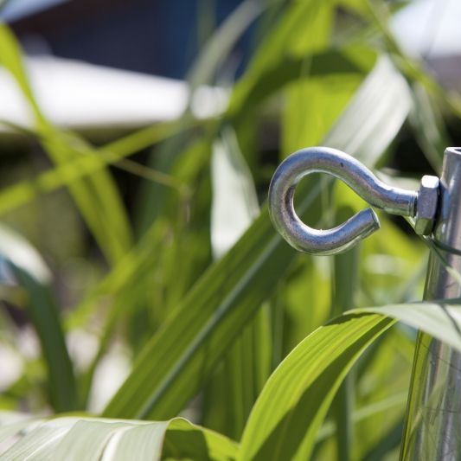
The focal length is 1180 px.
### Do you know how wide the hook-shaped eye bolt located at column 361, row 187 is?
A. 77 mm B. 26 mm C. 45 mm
B

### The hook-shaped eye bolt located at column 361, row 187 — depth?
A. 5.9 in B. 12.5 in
B

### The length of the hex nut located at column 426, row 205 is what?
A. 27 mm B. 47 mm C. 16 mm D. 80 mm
C

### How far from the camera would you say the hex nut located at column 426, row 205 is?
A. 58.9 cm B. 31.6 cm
B

